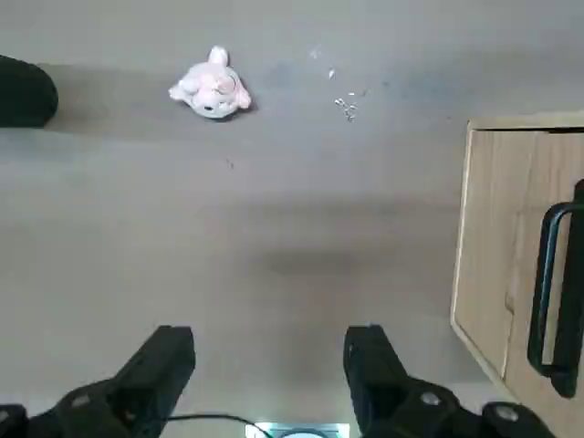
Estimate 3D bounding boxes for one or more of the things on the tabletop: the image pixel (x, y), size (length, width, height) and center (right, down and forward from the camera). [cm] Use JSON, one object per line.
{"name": "pink plush toy", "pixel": [212, 88], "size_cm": [9.3, 9.0, 7.9], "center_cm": [-10.4, -17.8, 49.1]}

